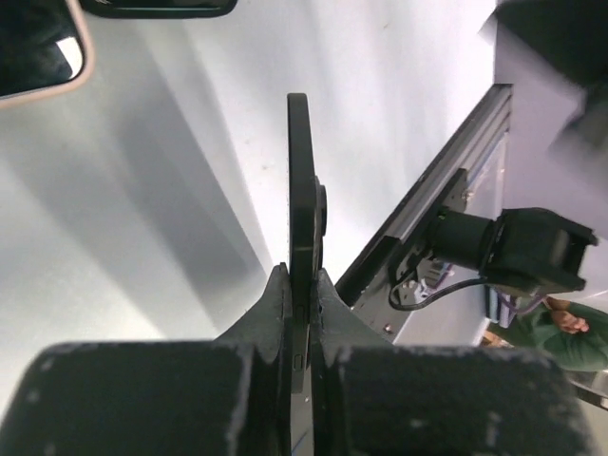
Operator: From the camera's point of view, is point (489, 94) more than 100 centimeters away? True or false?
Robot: False.
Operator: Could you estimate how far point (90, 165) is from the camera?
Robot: Approximately 15.1 centimeters.
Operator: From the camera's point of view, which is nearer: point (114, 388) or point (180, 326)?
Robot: Point (114, 388).
